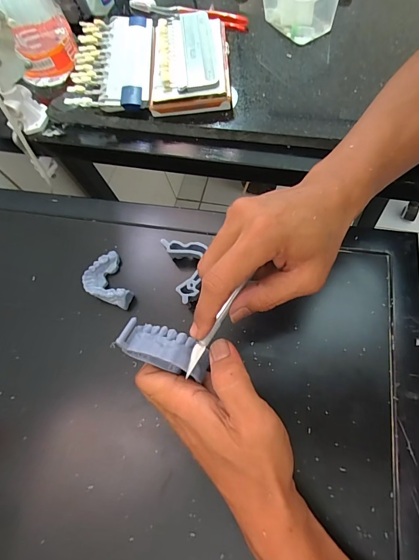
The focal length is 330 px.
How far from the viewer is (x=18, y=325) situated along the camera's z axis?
0.402 m

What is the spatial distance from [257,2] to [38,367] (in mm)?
690

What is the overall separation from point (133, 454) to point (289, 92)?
16.51 inches

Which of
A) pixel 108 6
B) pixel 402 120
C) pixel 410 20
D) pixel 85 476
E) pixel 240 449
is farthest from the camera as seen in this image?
pixel 108 6

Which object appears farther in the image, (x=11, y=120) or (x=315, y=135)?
(x=11, y=120)

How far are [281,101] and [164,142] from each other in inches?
6.00

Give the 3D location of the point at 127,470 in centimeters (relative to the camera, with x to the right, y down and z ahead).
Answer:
(-6.9, 16.7, 33.2)

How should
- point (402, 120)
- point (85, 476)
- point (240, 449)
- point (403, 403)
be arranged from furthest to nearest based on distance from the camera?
point (85, 476)
point (403, 403)
point (402, 120)
point (240, 449)

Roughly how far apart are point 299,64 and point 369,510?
0.478 m

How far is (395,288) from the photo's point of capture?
1.125ft

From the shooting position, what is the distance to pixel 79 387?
1.209 ft

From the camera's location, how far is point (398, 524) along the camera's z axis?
0.281m

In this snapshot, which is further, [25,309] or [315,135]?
[25,309]

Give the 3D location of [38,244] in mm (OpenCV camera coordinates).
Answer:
(-206, -49, 438)

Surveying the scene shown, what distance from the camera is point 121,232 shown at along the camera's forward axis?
42.3cm

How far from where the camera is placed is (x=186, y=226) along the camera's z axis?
1.349ft

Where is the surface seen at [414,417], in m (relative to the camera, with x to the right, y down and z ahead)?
(0.189, 0.123, 0.299)

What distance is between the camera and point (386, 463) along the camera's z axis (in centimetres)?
29.6

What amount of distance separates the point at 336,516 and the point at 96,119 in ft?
1.602

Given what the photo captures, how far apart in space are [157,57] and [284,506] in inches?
18.69

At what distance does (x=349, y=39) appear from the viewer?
0.391 m

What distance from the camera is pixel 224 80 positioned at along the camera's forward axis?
36.8 cm

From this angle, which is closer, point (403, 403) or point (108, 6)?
point (403, 403)
